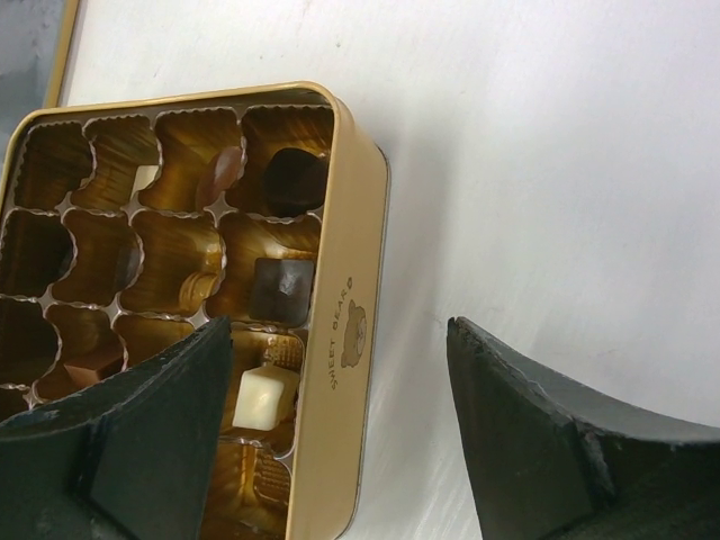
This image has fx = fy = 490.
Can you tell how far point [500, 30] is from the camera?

0.221 m

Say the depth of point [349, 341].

0.192 m

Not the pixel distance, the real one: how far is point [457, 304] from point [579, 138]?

0.084 m

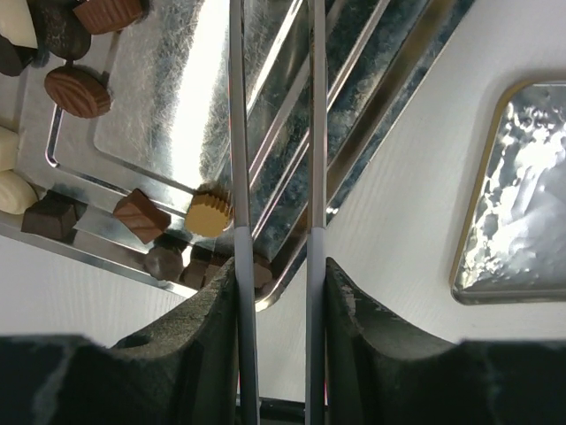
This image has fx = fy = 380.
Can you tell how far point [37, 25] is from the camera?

0.200 m

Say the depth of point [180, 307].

0.094 m

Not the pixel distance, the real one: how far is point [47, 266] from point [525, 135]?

0.369 m

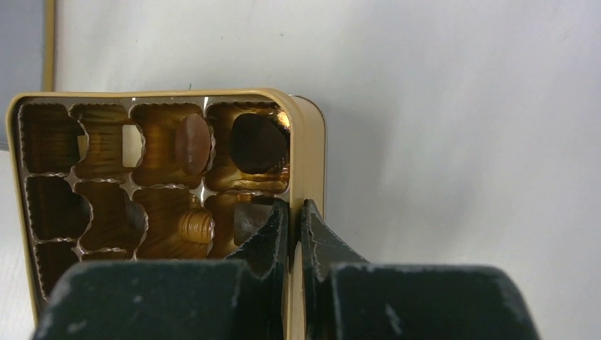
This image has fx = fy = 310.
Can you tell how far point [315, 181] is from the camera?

0.179 m

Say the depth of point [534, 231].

0.189 m

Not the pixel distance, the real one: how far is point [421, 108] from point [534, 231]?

0.103 m

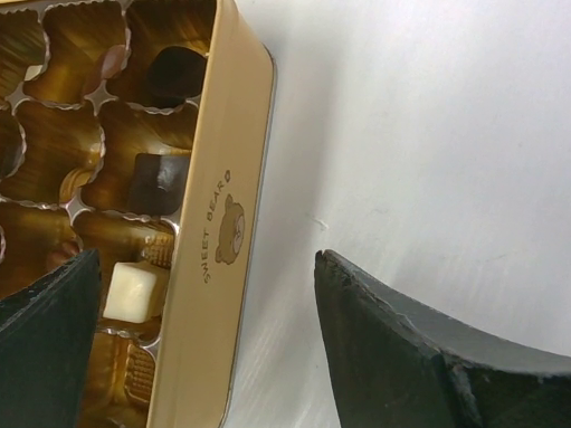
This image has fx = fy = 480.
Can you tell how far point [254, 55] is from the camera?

0.191 m

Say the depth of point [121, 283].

0.175 m

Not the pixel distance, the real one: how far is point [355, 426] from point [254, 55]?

0.139 m

